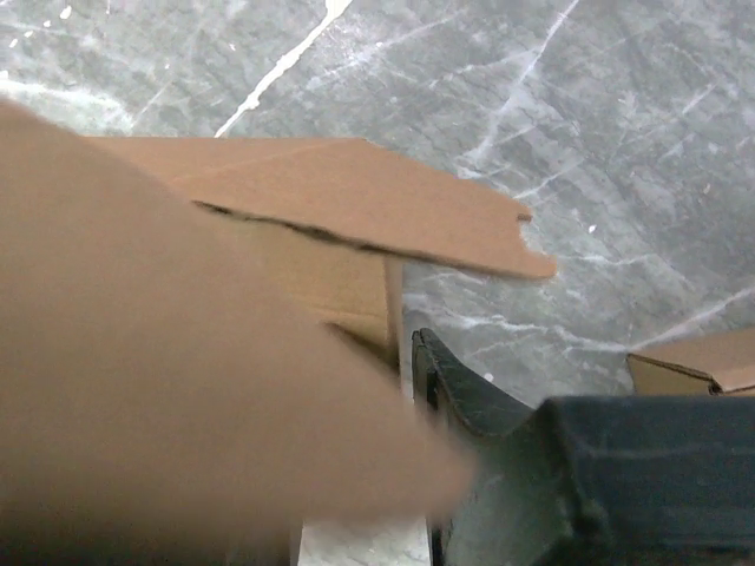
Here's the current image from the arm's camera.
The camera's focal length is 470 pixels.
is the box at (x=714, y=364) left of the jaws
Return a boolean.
False
